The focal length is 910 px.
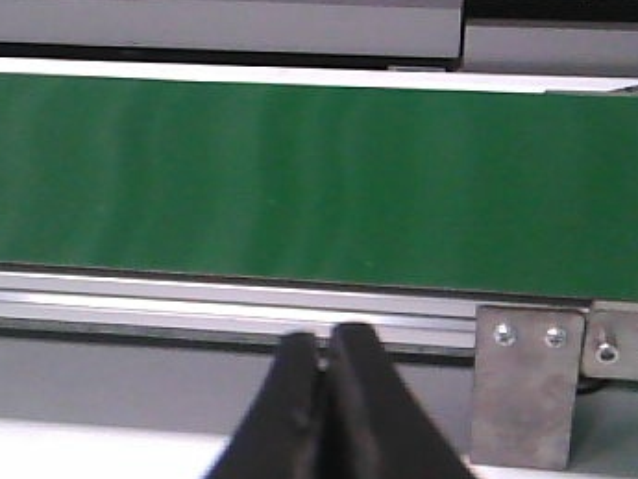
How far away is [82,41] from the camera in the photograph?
2.044 feet

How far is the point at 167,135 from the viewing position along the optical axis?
0.384 meters

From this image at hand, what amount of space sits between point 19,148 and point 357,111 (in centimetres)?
14.4

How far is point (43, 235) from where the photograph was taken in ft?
1.064

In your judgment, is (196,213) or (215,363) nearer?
(196,213)

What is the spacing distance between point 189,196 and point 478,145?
12.0cm

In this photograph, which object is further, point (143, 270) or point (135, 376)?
point (135, 376)

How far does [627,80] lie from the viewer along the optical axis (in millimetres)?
587

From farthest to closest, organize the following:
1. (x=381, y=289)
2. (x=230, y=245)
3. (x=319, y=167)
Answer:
(x=319, y=167) > (x=230, y=245) > (x=381, y=289)

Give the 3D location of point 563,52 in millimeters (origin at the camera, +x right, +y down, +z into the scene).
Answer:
(160, -122, 590)

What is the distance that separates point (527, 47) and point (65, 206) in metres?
0.360

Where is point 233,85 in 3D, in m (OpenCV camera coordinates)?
(-0.040, -0.071, 0.420)

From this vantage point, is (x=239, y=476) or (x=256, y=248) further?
(x=256, y=248)

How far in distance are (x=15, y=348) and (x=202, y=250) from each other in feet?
0.377

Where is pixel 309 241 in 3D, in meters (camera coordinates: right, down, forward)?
(-0.003, 0.001, 0.320)

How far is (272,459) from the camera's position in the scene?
8.4 cm

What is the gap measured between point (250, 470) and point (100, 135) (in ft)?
1.051

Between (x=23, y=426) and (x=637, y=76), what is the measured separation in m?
0.439

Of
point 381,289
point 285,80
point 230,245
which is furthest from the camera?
point 285,80

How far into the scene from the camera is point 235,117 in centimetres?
39.5

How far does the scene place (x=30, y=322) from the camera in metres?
0.321

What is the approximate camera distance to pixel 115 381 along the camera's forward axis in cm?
36.7

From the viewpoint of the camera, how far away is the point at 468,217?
0.330 metres
